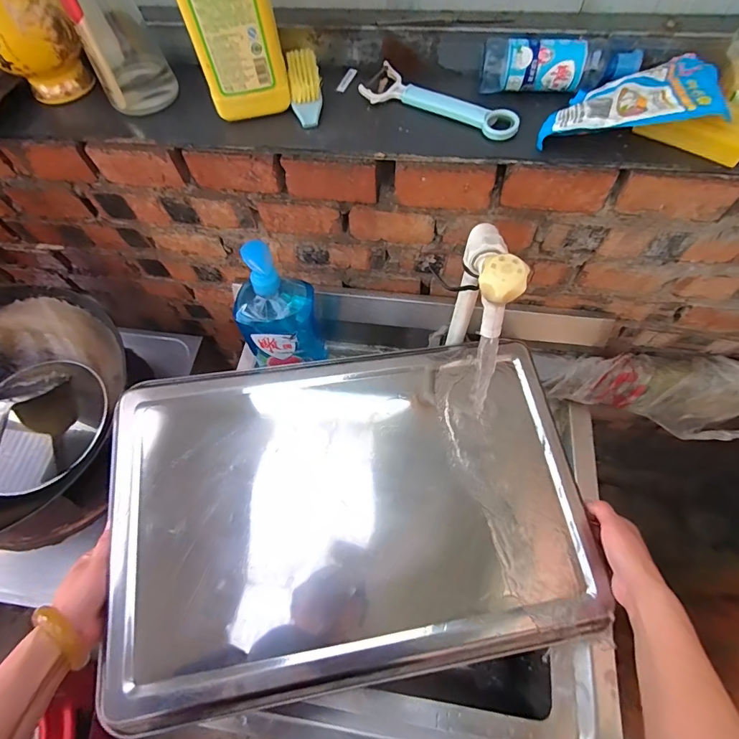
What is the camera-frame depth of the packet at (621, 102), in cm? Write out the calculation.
Edge pixels: (537, 135), (728, 104)
Actual size across the line of sight ≈ 20.6 cm
Size in the image = √((728 − 537)² + (135 − 104)²) = 193 px
Focal length ≈ 410 px
Depth = focal length × actual size / size in the image = 410 × 20.6 / 193 = 43.8 cm
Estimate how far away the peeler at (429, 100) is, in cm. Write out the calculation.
Edge pixels: (373, 79), (515, 135)
Actual size across the line of sight ≈ 17.7 cm
Size in the image = √((515 − 373)² + (135 − 79)²) = 153 px
Depth = focal length × actual size / size in the image = 410 × 17.7 / 153 = 47.4 cm
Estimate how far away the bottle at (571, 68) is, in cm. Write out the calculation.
Edge pixels: (482, 65), (642, 63)
Actual size across the line of sight ≈ 18.1 cm
Size in the image = √((642 − 482)² + (65 − 63)²) = 160 px
Depth = focal length × actual size / size in the image = 410 × 18.1 / 160 = 46.4 cm
